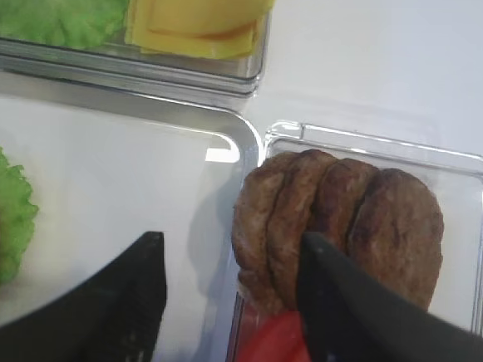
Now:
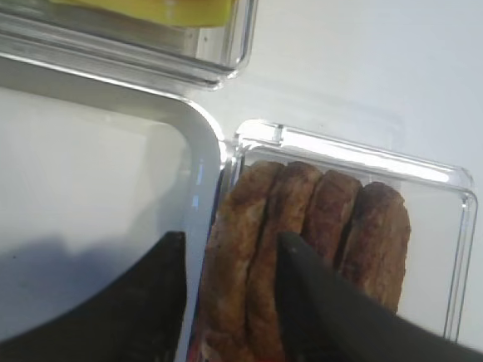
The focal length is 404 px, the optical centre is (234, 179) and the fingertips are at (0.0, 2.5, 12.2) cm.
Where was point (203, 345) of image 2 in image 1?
[237, 283]
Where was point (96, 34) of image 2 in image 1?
[167, 66]
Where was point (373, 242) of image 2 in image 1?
[380, 211]
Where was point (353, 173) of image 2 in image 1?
[373, 160]
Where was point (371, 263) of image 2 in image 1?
[378, 228]
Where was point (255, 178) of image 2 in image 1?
[277, 160]
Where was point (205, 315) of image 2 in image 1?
[235, 256]
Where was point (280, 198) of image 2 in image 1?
[293, 172]
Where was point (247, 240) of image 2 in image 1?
[264, 199]
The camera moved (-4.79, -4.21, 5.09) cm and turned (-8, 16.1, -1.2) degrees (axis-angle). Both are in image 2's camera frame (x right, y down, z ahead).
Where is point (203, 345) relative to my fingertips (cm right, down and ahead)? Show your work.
Same point in image 1: (237, 283)
Lens distortion: small
With the camera's turn undone = (237, 283) rotated by (8, -16.1, 1.2) degrees = (120, 226)
Parallax in y = 226 - 345 = -119 px
Pixels from centre = 226 - 179 = 47 px
Depth = (focal length × move down - pixels from centre × move ahead) / parallax = (404 × (-4.21) - 47 × 5.09) / (-119) = (-1700.84 - 239.23) / (-119) = -1940.07 / (-119) = 16.3 cm
Right of the camera = (x - centre x) × depth / focal length = (203 - 234) × 16.3 / 404 = -1.3 cm
Down from the camera = (y - centre y) × depth / focal length = (345 - 179) × 16.3 / 404 = 6.7 cm
Offset = (right, down, depth) - fingertips = (-1.3, 6.7, 16.3) - (0.0, 2.5, 12.2) = (-1.3, 4.2, 4.1) cm
If I closed now, would that point be between the fingertips? no
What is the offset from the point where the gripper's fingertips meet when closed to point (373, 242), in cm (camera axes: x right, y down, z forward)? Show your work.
Same point in image 1: (380, 211)
Lens distortion: small
With the camera's turn undone = (380, 211) rotated by (8, -16.1, 1.2) degrees = (260, 156)
Parallax in x = 260 - 373 = -113 px
Pixels from centre = 260 - 234 = 26 px
Depth = (focal length × move right - pixels from centre × move ahead) / parallax = (404 × (-4.79) - 26 × 5.09) / (-113) = (-1935.16 - 132.34) / (-113) = -2067.5 / (-113) = 18.3 cm
Right of the camera = (x - centre x) × depth / focal length = (373 - 234) × 18.3 / 404 = 6.3 cm
Down from the camera = (y - centre y) × depth / focal length = (242 - 179) × 18.3 / 404 = 2.9 cm
Offset = (right, down, depth) - fingertips = (6.3, 2.9, 18.3) - (0.0, 2.5, 12.2) = (6.3, 0.4, 6.1) cm
If I closed now, would that point be between the fingertips? no
